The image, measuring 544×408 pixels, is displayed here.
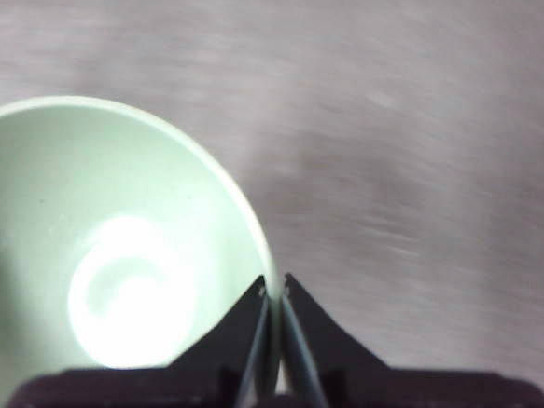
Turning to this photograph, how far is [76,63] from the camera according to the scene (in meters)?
0.398

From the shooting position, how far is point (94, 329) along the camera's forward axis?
0.581ft

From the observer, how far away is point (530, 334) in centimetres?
23.9

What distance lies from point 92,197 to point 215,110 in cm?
19.0

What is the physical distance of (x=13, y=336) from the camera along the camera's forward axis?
165 millimetres

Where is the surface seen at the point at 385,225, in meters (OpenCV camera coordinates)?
(0.076, 0.015, 0.279)

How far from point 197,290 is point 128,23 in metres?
0.323

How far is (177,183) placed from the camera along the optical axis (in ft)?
0.535

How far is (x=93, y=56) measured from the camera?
396 millimetres

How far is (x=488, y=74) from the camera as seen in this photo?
0.299m

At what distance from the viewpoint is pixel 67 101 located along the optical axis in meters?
0.143

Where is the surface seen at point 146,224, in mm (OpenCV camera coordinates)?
(-53, 9, 176)

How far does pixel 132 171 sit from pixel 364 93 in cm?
20.8

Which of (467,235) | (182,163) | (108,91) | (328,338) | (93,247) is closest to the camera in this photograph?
(328,338)

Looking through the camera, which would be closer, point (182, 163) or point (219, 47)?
point (182, 163)

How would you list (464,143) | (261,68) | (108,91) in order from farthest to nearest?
(108,91) > (261,68) > (464,143)

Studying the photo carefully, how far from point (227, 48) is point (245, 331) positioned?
1.036 ft

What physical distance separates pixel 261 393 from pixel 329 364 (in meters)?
0.034

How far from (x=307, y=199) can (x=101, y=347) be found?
6.61 inches

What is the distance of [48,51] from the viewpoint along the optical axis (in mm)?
412

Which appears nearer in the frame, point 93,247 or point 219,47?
point 93,247

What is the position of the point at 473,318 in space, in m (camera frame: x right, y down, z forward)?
(0.119, 0.068, 0.249)

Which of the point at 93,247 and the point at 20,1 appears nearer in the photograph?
the point at 93,247
